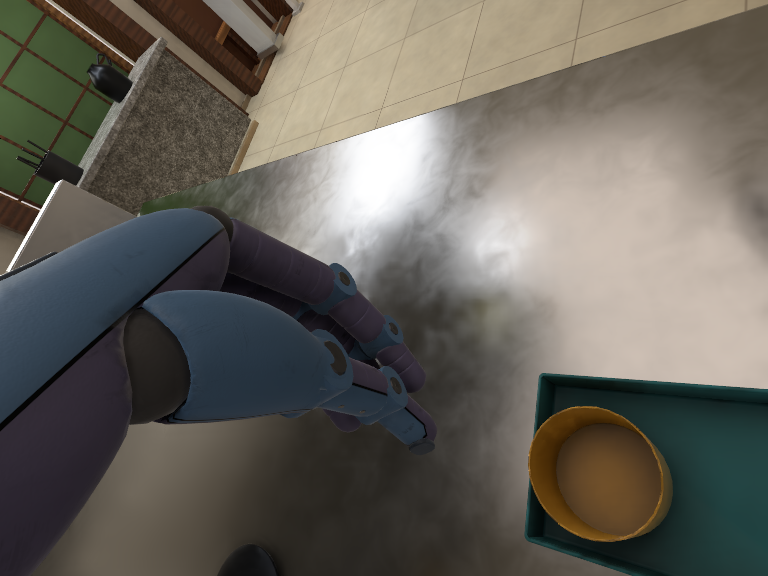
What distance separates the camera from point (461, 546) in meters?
0.535

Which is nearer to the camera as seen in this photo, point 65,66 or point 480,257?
point 480,257

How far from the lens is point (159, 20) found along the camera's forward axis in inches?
146.17

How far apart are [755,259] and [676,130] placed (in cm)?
21.3

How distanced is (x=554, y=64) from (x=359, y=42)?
189.1cm

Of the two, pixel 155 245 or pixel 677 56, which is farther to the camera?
pixel 677 56

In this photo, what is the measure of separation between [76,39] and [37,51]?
0.319 meters

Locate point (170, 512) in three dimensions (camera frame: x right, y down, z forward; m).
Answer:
(-0.466, 0.490, 0.933)

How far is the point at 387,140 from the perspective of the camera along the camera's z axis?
985mm

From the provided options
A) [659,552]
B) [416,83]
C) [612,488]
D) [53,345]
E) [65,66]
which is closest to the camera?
[53,345]

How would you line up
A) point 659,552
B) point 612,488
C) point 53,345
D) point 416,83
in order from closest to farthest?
point 53,345 < point 659,552 < point 612,488 < point 416,83

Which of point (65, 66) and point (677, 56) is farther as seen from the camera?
point (65, 66)

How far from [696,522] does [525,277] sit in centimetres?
33.8

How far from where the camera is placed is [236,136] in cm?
386.2

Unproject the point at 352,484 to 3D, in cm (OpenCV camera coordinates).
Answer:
(-5.0, 30.9, 67.1)

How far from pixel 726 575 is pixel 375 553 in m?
0.404

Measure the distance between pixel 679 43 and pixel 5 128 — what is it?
4164mm

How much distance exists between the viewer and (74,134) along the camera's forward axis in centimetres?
345.7

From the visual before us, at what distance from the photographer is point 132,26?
343.2cm

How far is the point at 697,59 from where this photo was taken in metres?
0.598

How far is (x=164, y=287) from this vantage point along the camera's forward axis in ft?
0.295

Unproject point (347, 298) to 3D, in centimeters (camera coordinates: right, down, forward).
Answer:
(-1.4, 0.4, 17.0)

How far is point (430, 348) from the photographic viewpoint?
68.2 cm
